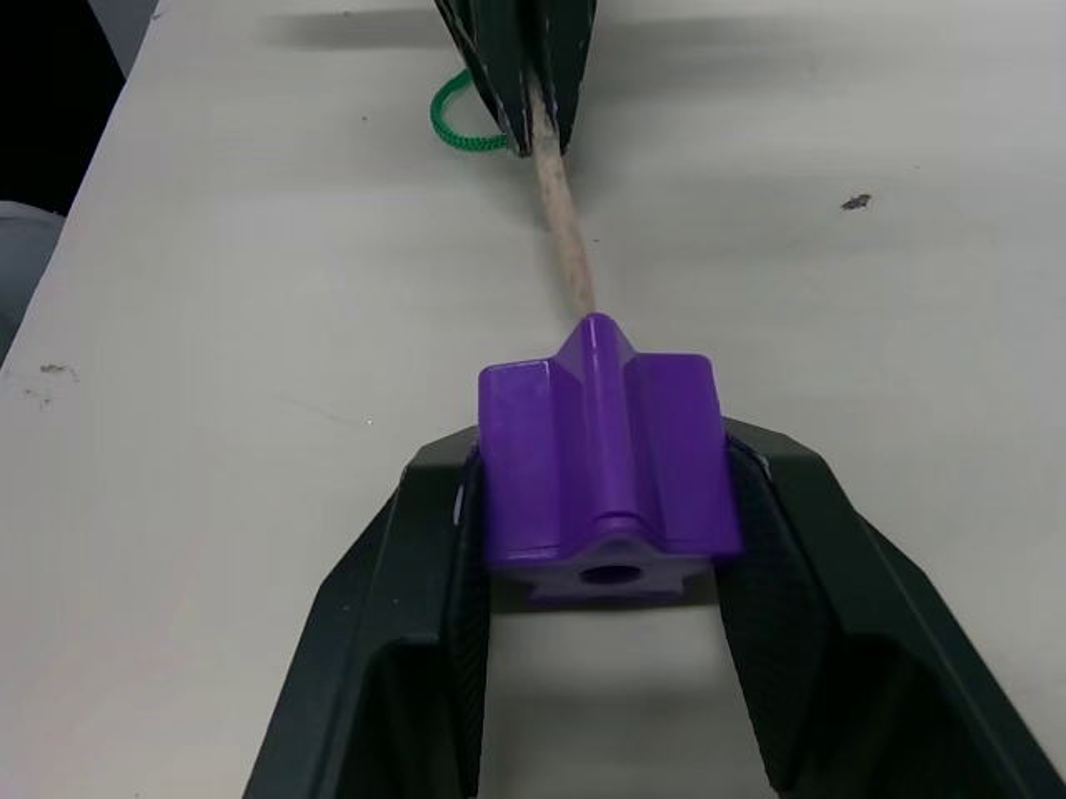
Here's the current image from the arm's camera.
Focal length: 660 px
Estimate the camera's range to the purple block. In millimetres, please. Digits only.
69
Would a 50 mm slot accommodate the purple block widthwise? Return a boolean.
True
